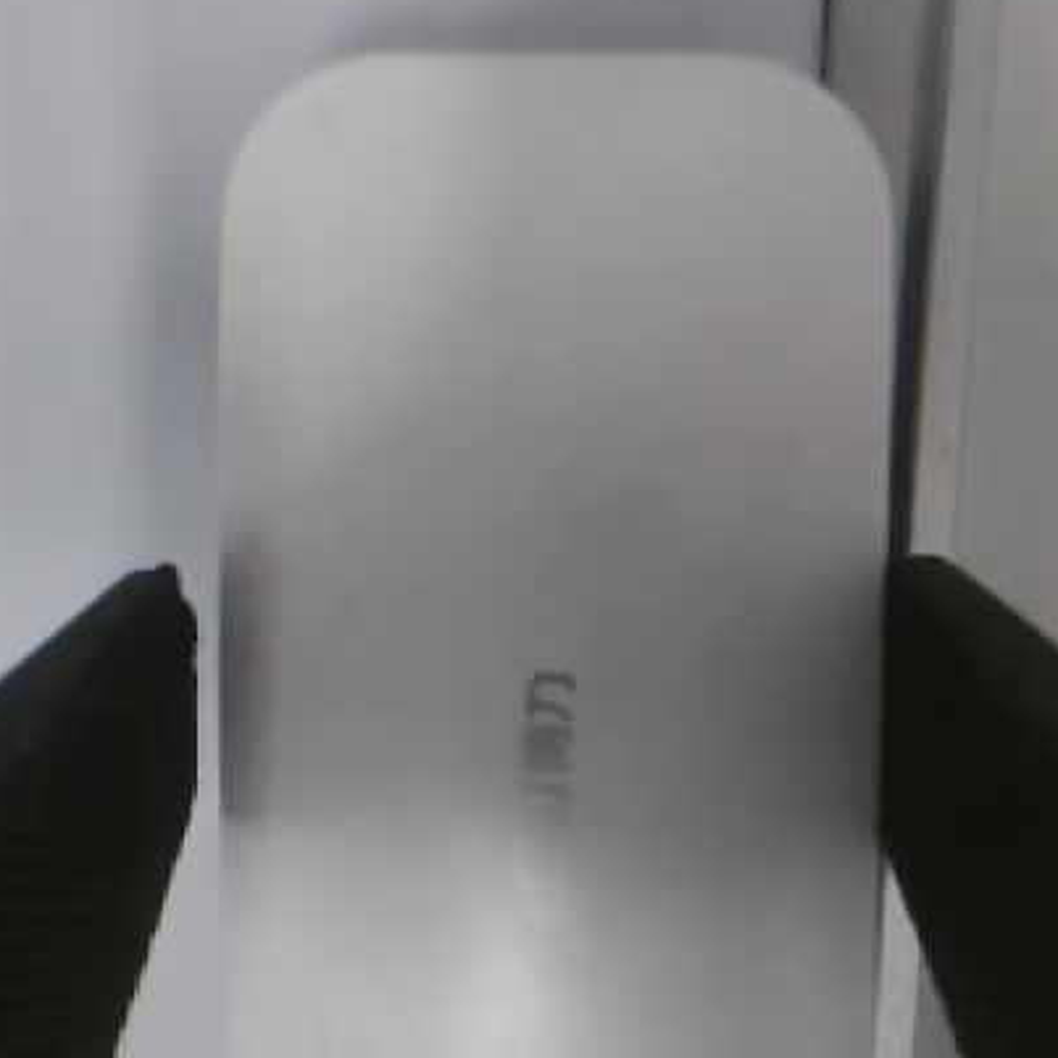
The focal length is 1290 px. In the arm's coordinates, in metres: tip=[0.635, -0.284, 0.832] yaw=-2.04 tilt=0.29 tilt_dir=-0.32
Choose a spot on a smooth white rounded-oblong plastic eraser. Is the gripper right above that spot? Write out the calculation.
Smooth white rounded-oblong plastic eraser: at (559, 588)
Where the gripper would land: (527, 648)
Offset right in the picture ≈ 0.003 m
Offset up in the picture ≈ 0.007 m
Picture right, in the arm's axes = (cos(yaw), sin(yaw)) = (cos(-2.04), sin(-2.04)) = (-0.452, -0.892)
Picture up, in the arm's axes = (-sin(yaw), cos(yaw)) = (0.892, -0.452)
Move = offset right · picture right + offset up · picture up = 0.003 · (-0.452, -0.892) + 0.007 · (0.892, -0.452) = (0.005, -0.006) m
Target = tip + move = (0.635, -0.284) + (0.005, -0.006) = (0.640, -0.290) m
Length of the move = √(0.005² + (-0.006)²) = 0.008 m
Lined up (within 0.02 m)? 0.008 < 0.02, so yes
